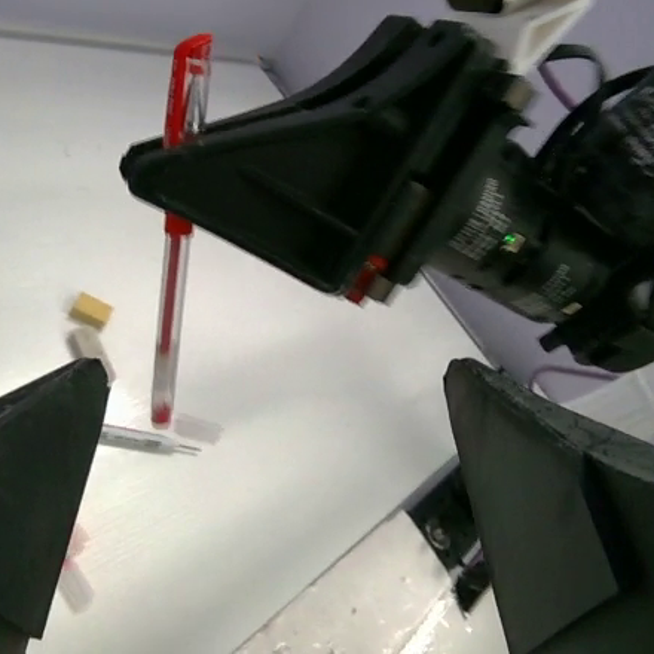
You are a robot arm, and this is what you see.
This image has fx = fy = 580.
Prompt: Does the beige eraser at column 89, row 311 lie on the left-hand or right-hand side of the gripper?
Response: Left

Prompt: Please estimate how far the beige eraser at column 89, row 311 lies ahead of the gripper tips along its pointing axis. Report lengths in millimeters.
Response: Approximately 244 mm

